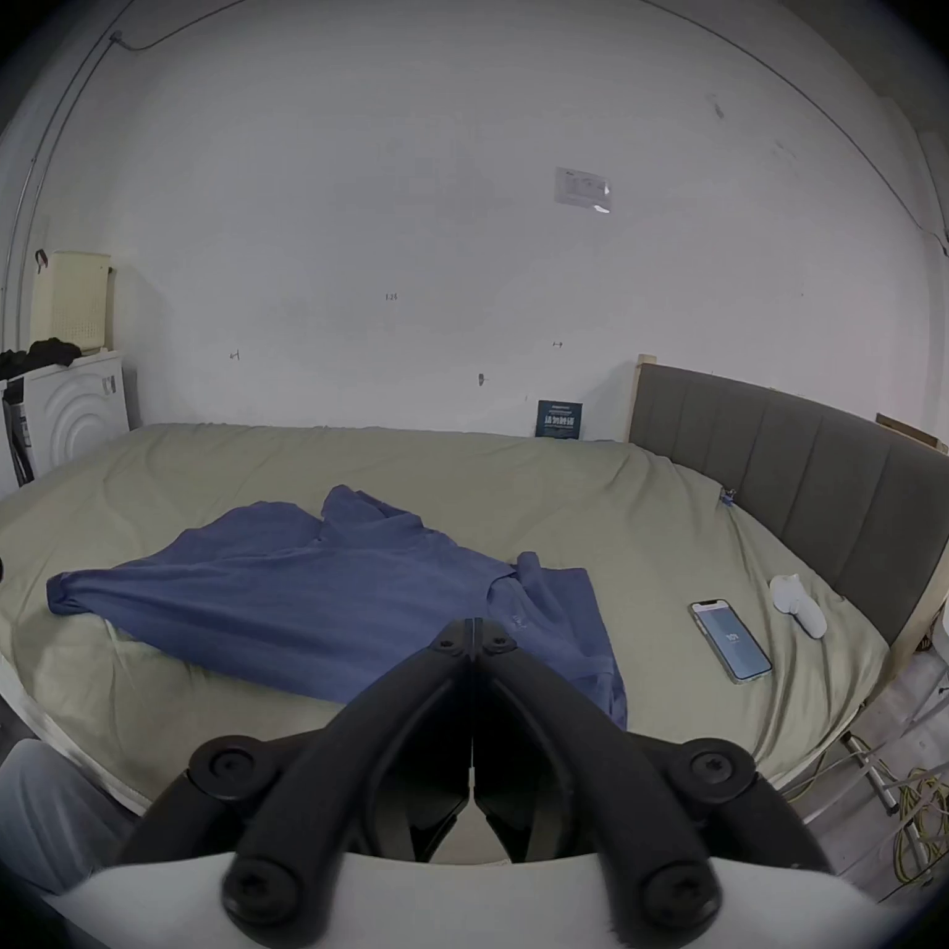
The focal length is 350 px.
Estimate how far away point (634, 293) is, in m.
1.14
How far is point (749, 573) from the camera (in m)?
0.45
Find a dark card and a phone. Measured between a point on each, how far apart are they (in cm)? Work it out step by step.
Dark card: at (559, 417), depth ≈ 132.0 cm
Phone: at (729, 650), depth ≈ 32.5 cm
Difference across the image ≈ 44.0 cm
Depth difference = 132.0 − 32.5 = 99.5 cm
Straight-line distance = √(difference across the image² + depth difference²) = √(44.0² + 99.5²) = 108.8 cm
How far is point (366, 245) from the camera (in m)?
1.04
